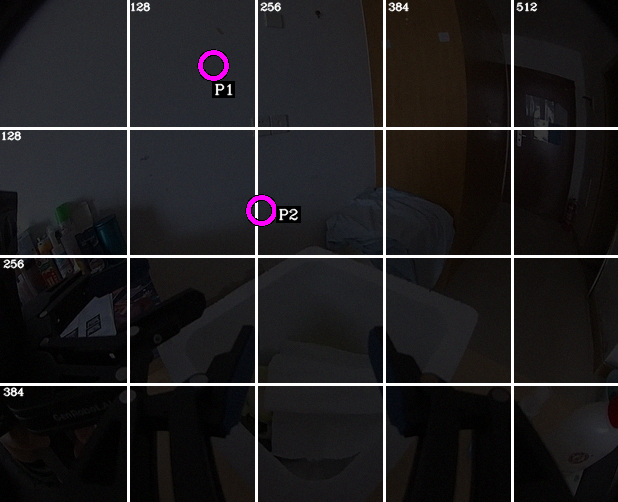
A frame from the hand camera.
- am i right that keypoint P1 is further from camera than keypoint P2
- no
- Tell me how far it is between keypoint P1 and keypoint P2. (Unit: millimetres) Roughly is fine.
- 668 mm
